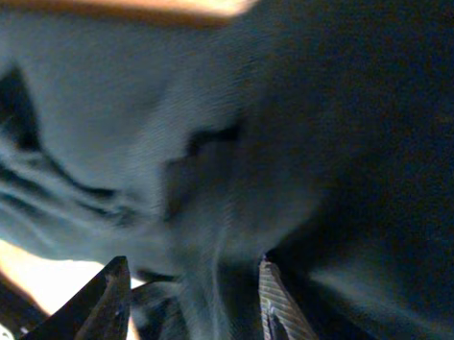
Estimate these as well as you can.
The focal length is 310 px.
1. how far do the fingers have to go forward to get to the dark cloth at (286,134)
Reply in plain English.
The forward distance from the fingertips along the gripper's axis to the dark cloth at (286,134) is 0.012 metres.
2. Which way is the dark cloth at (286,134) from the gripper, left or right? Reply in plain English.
Measured against the claw, the dark cloth at (286,134) lies right.
